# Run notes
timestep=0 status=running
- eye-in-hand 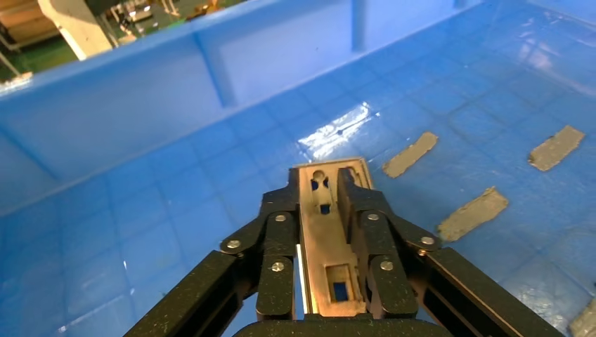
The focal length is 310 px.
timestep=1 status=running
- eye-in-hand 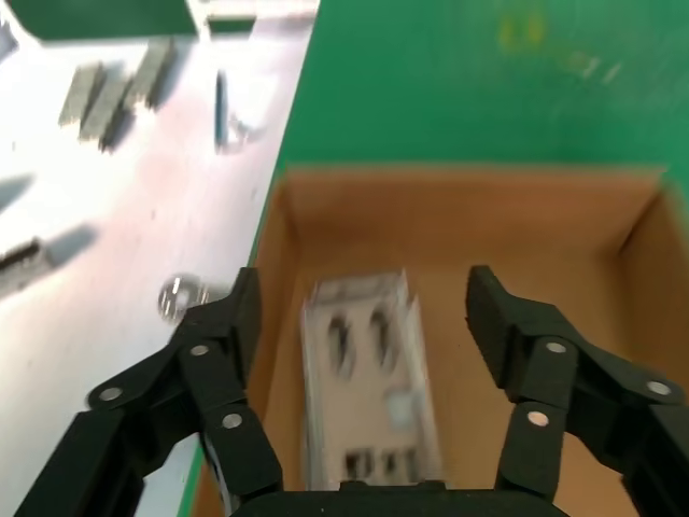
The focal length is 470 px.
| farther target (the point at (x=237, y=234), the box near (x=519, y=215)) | The point at (x=237, y=234) |
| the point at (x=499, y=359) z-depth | 5.3 in |
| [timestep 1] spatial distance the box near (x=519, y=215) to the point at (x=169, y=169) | 13.3 in |
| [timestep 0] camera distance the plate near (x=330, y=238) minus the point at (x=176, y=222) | -1.4 in |
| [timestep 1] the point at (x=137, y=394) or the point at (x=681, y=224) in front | The point at (x=137, y=394) |
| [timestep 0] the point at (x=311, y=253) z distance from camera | 5.7 in |
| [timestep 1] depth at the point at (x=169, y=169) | 17.6 in |
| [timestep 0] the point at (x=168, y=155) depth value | 8.7 in |
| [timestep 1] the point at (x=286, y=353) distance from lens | 9.7 in |
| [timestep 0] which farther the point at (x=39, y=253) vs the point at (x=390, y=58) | The point at (x=390, y=58) |
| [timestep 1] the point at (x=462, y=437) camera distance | 8.5 in |
